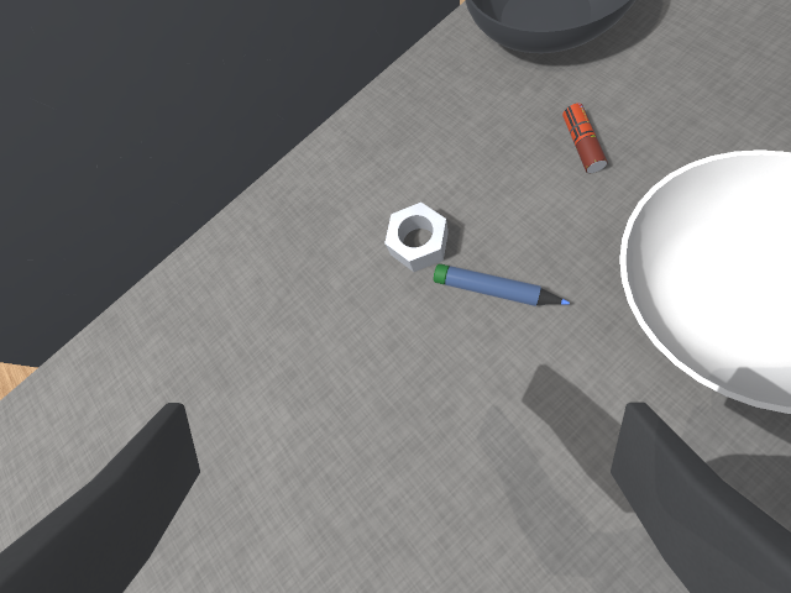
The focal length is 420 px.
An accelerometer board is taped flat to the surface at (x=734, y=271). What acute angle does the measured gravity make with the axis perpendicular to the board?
0°
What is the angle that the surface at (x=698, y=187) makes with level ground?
59°
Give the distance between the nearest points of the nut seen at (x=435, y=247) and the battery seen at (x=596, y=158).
102 mm
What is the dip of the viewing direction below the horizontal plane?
69°
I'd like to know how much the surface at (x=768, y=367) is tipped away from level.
40°
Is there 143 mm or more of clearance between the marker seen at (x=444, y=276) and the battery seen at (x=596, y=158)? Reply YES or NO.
NO
